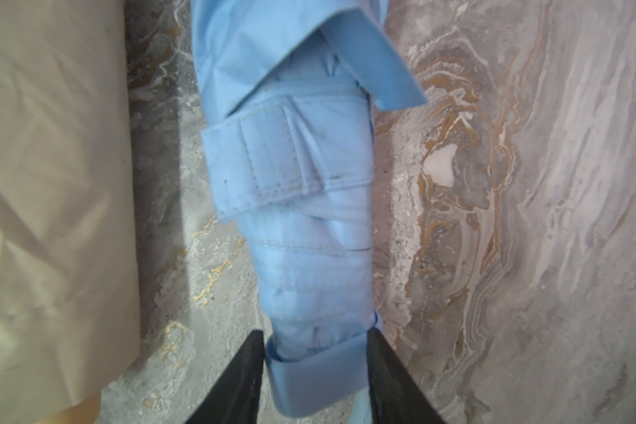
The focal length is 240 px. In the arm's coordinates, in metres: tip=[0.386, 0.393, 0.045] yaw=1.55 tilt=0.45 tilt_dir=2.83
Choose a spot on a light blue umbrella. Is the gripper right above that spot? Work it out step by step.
Light blue umbrella: pixel (303, 220)
Where the gripper would land: (313, 343)
Offset right in the picture ≈ -0.005 m
Offset up in the picture ≈ 0.047 m
Picture right, in the arm's axes = (cos(yaw), sin(yaw)) = (cos(1.55), sin(1.55)) = (0.021, 1.000)
Picture up, in the arm's axes = (-sin(yaw), cos(yaw)) = (-1.000, 0.021)
Move = offset right × picture right + offset up × picture up = -0.005 × (0.021, 1.000) + 0.047 × (-1.000, 0.021) = (-0.047, -0.004) m
Target = tip + move = (0.386, 0.393) + (-0.047, -0.004) = (0.339, 0.389) m
Distance to move = √((-0.047)² + (-0.004)²) = 0.047 m
Lined up (within 0.02 m)? 0.047 ≥ 0.02, so no
